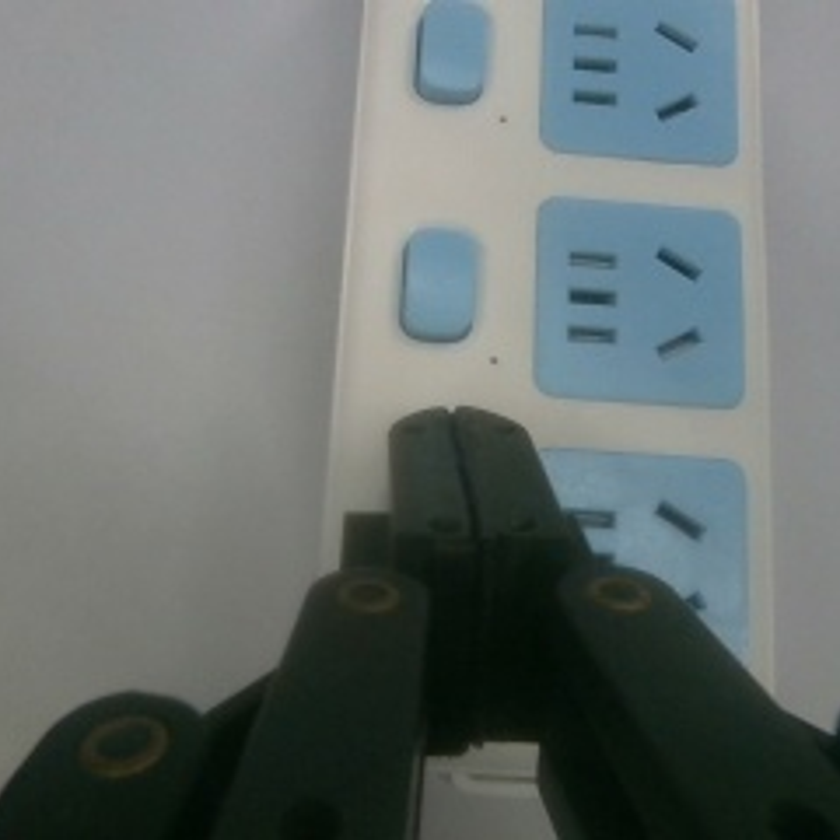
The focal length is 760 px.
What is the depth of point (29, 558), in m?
0.141
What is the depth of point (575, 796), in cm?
6.9
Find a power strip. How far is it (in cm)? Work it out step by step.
Position in the image: (551, 306)
Edge pixels: (341, 343), (764, 343)
Size in pixels = 764 - 341 = 423 px
Real size ≈ 6.9 cm
Depth = focal length × real size / size in pixels = 760 × 6.9 / 423 = 12.4 cm
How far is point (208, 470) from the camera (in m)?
0.145
